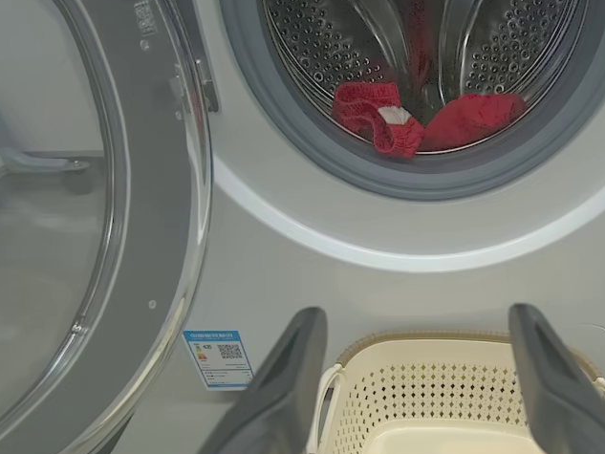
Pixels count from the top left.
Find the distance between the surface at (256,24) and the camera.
roughly 398 millimetres
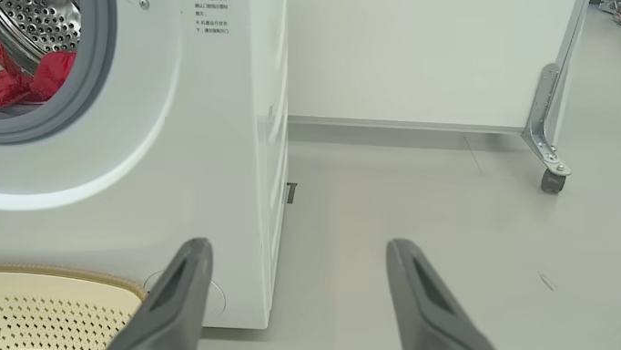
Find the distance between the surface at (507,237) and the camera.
roughly 858 millimetres
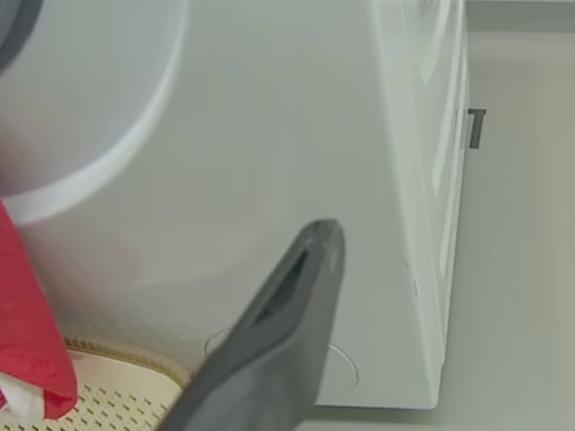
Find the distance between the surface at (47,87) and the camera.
roughly 359 millimetres
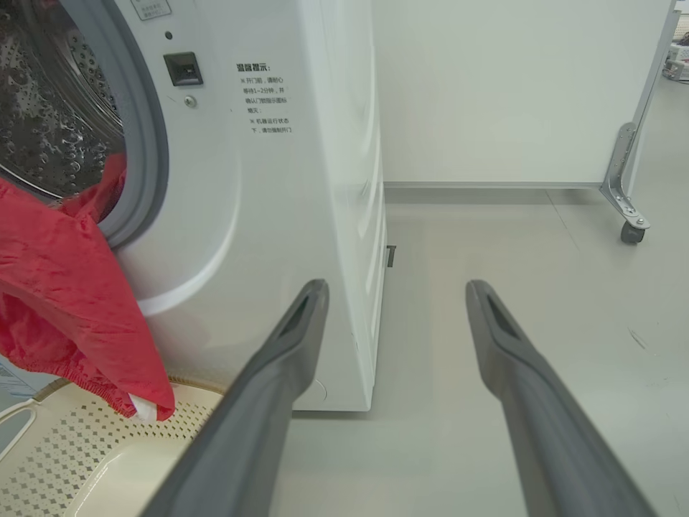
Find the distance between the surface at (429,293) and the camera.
roughly 713 millimetres
